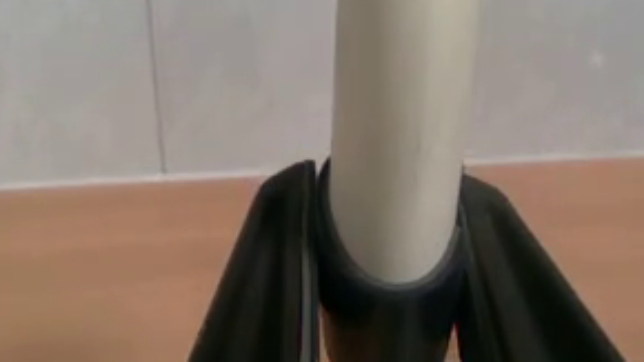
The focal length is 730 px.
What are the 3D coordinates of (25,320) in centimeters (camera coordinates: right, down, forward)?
(-22.5, 10.6, 53.9)

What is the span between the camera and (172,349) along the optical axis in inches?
20.91

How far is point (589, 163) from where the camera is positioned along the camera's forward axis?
31.16 inches

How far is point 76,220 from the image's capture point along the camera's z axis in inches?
25.48

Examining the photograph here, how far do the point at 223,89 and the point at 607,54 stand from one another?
0.40 m

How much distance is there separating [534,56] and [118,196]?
429 millimetres

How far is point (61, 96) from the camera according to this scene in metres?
0.70

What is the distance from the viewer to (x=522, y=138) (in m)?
0.78

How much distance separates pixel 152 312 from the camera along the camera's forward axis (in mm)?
562

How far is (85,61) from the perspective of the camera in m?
0.68

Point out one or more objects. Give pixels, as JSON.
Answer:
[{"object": "cream-handled utensil", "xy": [411, 43]}]

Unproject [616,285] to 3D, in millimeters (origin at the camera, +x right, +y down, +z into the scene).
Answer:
(256, 91, 618)

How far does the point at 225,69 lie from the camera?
0.72 m
